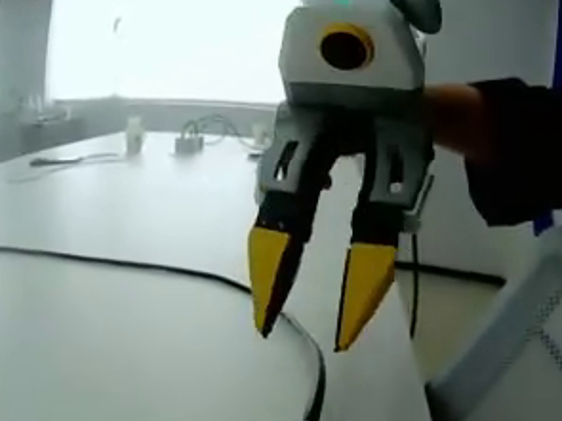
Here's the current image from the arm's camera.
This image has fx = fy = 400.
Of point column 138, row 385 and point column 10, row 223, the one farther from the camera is point column 10, row 223.
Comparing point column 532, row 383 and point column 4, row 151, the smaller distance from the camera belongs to point column 532, row 383.
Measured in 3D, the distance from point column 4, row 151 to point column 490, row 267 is 130 inches.
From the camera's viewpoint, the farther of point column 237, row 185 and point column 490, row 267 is point column 490, row 267.
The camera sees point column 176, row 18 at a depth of 92 inches.
